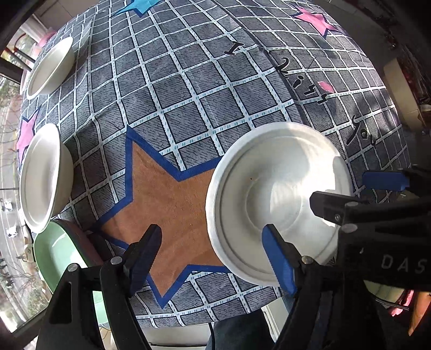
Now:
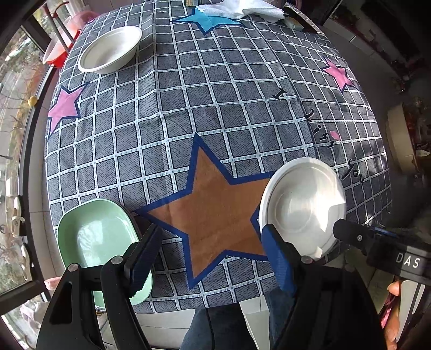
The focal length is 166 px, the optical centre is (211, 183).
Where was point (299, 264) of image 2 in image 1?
on the gripper
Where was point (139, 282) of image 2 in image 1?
on the gripper
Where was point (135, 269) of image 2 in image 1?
on the gripper
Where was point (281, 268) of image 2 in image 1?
on the gripper
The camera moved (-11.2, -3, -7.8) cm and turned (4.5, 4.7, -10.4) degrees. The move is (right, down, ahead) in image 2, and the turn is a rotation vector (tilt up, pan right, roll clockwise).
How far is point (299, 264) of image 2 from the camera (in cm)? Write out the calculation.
In image 1: it moves with the camera, so can't triangulate
Depth ≈ 6.9 cm
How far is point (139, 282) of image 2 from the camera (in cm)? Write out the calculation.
In image 1: it moves with the camera, so can't triangulate
Depth ≈ 6.9 cm
